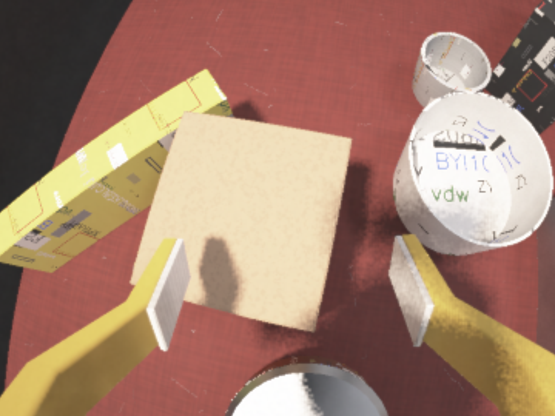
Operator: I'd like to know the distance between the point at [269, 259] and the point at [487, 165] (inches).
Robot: 6.5 in
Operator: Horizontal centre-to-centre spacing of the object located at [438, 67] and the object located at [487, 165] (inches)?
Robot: 3.0 in
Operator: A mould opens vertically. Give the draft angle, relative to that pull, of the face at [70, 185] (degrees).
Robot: 89°
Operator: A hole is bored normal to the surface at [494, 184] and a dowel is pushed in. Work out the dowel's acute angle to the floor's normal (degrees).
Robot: 0°
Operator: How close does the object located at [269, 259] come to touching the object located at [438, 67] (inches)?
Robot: 3.4 in
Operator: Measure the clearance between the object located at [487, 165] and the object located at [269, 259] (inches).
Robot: 1.3 in
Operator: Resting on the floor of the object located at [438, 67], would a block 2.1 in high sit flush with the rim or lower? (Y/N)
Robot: N
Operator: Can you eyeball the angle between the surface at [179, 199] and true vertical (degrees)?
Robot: 90°
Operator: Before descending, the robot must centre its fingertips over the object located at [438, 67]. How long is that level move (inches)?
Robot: 6.5 in
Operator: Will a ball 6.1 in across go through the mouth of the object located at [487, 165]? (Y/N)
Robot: N
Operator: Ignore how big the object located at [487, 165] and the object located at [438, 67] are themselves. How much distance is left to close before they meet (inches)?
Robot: 0.4 in
